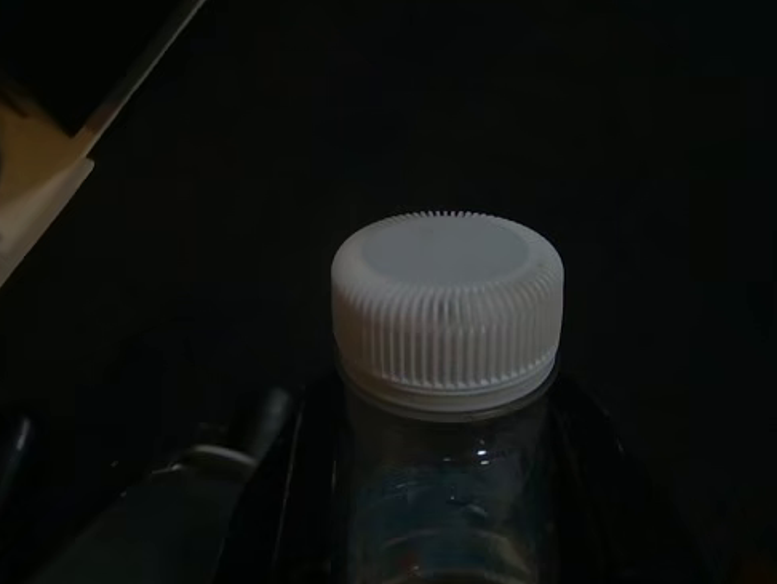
How far away does the white ribbed cap sit from the point where this was shot?
about 2.7 inches

width of the white ribbed cap?
about 1.0 inches

